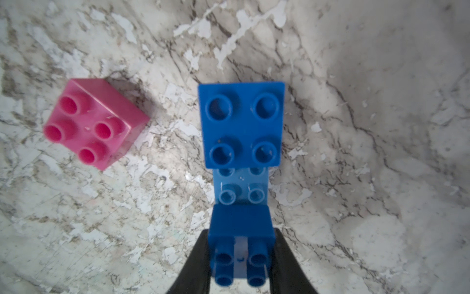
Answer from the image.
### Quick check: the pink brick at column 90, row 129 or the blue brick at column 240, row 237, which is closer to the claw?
the blue brick

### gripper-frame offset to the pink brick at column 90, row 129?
0.073 m left, 0.059 m up, 0.013 m forward

